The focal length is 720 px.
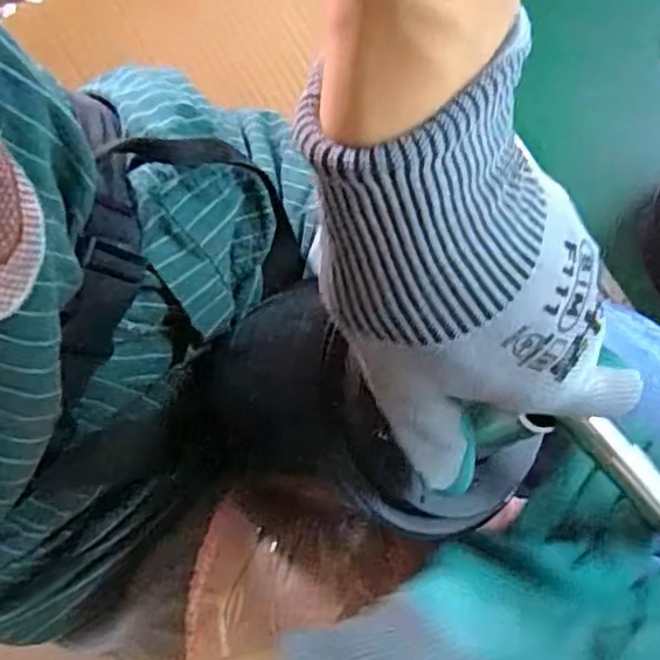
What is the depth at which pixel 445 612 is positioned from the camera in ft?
0.880

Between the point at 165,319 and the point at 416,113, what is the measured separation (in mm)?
270

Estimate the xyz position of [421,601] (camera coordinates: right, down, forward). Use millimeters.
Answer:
(36, 103, 276)

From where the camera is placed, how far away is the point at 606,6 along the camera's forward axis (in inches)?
20.95

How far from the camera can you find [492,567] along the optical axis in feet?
0.965

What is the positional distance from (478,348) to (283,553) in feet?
0.692

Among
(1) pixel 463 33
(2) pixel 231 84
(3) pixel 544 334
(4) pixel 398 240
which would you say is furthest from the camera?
(2) pixel 231 84

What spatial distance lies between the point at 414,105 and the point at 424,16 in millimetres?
21

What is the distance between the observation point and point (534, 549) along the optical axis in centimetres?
30.1

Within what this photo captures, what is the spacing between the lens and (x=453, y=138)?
0.161m

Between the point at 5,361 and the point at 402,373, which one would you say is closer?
the point at 402,373

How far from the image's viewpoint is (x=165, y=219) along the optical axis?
15.64 inches

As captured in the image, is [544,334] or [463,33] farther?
[544,334]

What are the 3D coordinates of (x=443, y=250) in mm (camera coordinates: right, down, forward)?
(30, -21, 182)

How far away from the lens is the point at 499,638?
9.95 inches

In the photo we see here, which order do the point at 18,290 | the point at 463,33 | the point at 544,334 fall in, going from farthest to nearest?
1. the point at 18,290
2. the point at 544,334
3. the point at 463,33

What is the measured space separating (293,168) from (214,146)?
70mm

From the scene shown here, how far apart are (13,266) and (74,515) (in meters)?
0.186

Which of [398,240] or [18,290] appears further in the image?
[18,290]

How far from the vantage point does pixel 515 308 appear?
20.2cm

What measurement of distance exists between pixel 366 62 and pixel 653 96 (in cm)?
44.6

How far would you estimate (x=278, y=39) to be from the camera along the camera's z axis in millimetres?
595

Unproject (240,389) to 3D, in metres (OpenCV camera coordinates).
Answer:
(-0.048, 0.033, 0.416)
